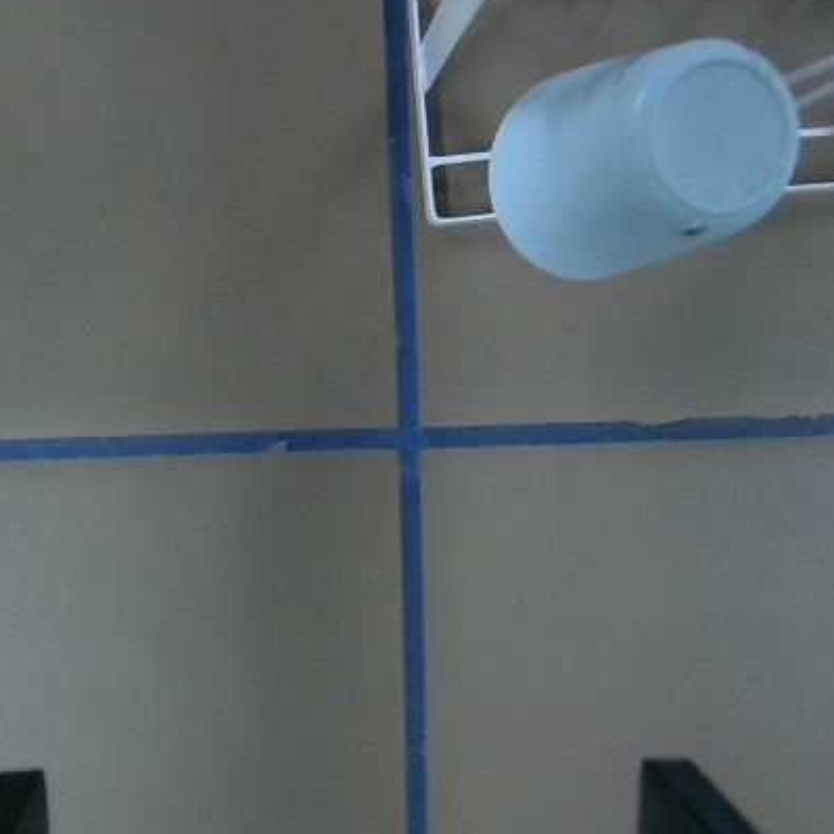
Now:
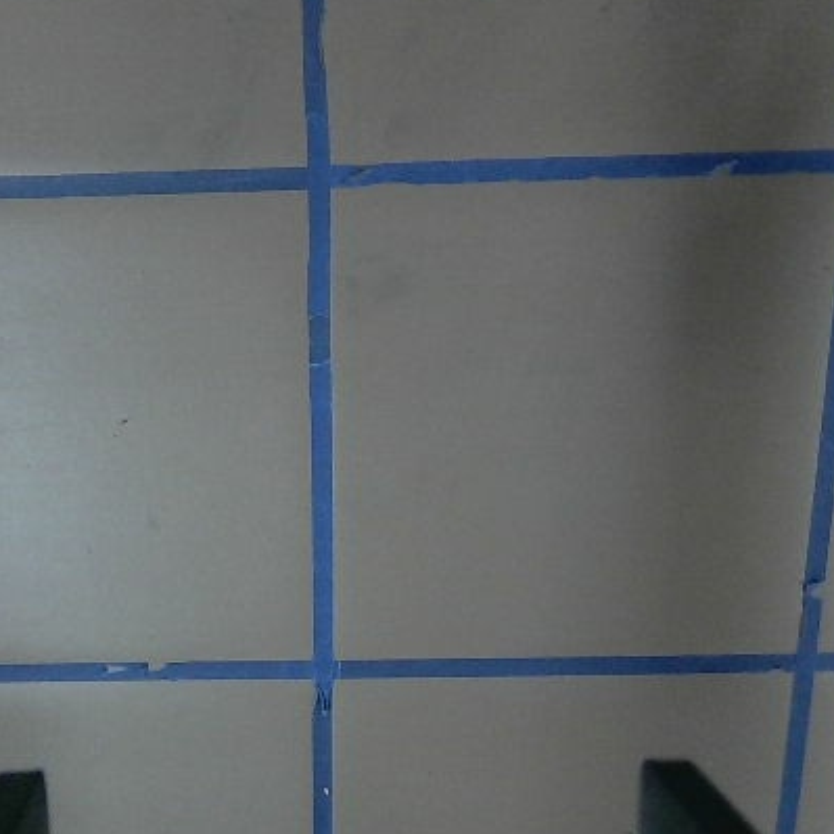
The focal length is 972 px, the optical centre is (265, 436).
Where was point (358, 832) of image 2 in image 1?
out of view
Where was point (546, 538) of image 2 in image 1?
[144, 799]
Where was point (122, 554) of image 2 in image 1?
out of view
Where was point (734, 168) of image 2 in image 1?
[290, 445]
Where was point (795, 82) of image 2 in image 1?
[339, 367]
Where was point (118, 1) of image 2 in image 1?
out of view
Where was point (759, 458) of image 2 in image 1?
[346, 718]
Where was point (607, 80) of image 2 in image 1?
[164, 366]
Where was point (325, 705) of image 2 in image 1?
out of view
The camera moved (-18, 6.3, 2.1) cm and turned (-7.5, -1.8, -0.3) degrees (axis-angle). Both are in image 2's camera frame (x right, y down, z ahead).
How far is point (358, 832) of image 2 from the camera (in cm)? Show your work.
Match in image 1: out of view, so can't triangulate
Estimated depth ~ 51.1 cm
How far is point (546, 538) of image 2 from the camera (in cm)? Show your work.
Match in image 1: (144, 799)
Lens distortion: small
With the camera's turn undone = (144, 799) rotated by (7.5, 1.8, 0.3) degrees = (178, 659)
Disparity in x = 178 - 546 = -368 px
Pixels from centre = 178 - 265 = -87 px
Depth = (focal length * move right - pixels from centre * move ahead) / disparity = (972 * (-18) - (-87) * 2.1) / (-368) = (-17496 - (-182.7)) / (-368) = -17313.3 / (-368) = 47.0 cm
